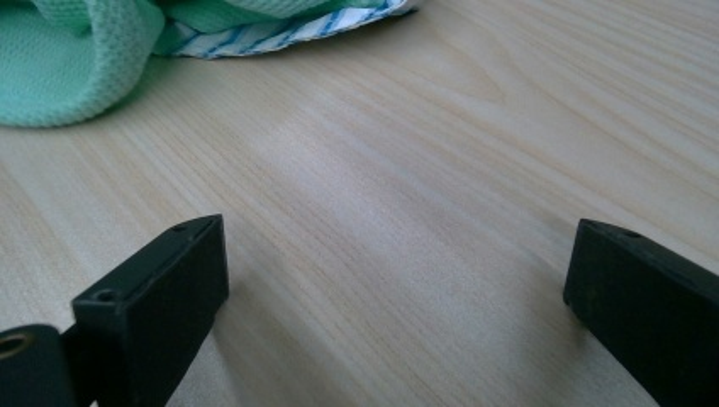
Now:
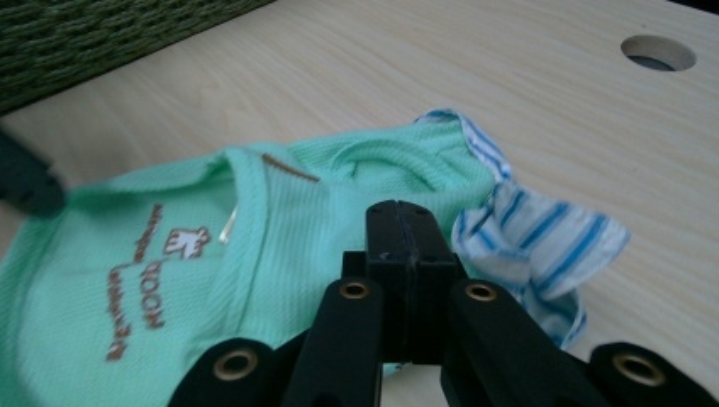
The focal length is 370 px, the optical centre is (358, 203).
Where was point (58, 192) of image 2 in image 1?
moved
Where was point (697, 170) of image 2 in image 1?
out of view
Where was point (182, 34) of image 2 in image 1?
out of view
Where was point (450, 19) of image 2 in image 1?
out of view
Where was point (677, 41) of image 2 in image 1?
out of view
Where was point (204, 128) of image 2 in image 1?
out of view
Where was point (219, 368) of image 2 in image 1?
on the gripper
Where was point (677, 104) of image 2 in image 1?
out of view
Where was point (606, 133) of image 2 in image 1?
out of view
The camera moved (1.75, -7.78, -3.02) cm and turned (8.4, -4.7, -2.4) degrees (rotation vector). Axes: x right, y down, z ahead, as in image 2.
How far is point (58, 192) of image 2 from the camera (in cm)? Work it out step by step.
Match in image 1: it moved, so can't triangulate
Depth by eye ≈ 16.5 cm
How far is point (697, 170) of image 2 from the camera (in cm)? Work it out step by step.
Match in image 1: out of view, so can't triangulate
Depth by eye ≈ 21.0 cm
